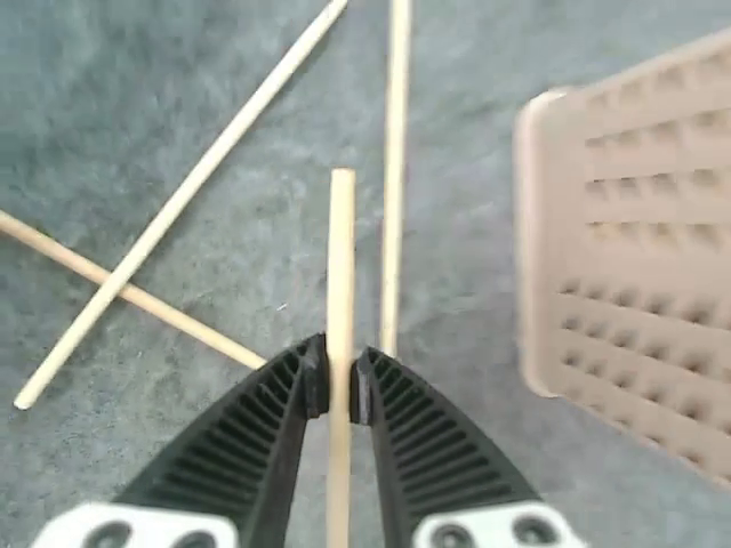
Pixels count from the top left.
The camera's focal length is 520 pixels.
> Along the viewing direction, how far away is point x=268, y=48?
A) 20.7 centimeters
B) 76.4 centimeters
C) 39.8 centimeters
A)
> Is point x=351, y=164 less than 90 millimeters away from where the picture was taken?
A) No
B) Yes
A)
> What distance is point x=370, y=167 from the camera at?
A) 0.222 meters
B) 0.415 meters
A)
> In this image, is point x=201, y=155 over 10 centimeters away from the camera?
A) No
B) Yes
B)
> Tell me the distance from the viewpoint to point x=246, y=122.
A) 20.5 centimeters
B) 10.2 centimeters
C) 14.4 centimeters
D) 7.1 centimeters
A)
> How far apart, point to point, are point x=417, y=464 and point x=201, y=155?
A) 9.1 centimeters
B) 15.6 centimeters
B)
